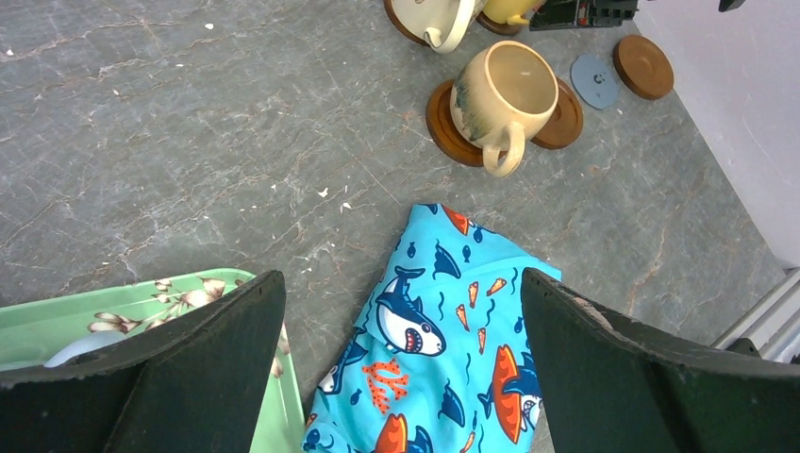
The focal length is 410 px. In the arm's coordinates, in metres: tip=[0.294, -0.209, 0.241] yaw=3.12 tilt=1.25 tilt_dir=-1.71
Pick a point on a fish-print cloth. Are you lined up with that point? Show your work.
Fish-print cloth: at (428, 387)
Going straight down, the gripper lands at: (318, 335)
Offset right in the image ≈ 0.089 m
Offset up in the image ≈ -0.043 m
Image right, in the arm's axes = (cos(yaw), sin(yaw)) = (cos(3.12), sin(3.12)) = (-1.000, 0.022)
Image up, in the arm's axes = (-sin(yaw), cos(yaw)) = (-0.022, -1.000)
Move = offset right × image right + offset up × image up = 0.089 × (-1.000, 0.022) + (-0.043) × (-0.022, -1.000) = (-0.088, 0.045) m
Goal = tip + move = (0.294, -0.209) + (-0.088, 0.045) = (0.206, -0.164) m
Length of the move = √((-0.088)² + 0.045²) = 0.099 m
Lined up (within 0.02 m)? 0.099 ≥ 0.02, so no
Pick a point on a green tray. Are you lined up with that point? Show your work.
Green tray: at (42, 325)
Going straight down, the gripper lands at: (318, 335)
Offset right in the image ≈ -0.195 m
Offset up in the image ≈ 0.003 m
Image right, in the arm's axes = (cos(yaw), sin(yaw)) = (cos(3.12), sin(3.12)) = (-1.000, 0.022)
Image up, in the arm's axes = (-sin(yaw), cos(yaw)) = (-0.022, -1.000)
Move = offset right × image right + offset up × image up = -0.195 × (-1.000, 0.022) + 0.003 × (-0.022, -1.000) = (0.195, -0.007) m
Goal = tip + move = (0.294, -0.209) + (0.195, -0.007) = (0.489, -0.216) m
Length of the move = √(0.195² + (-0.007)²) = 0.195 m
Lined up (within 0.02 m)? 0.195 ≥ 0.02, so no
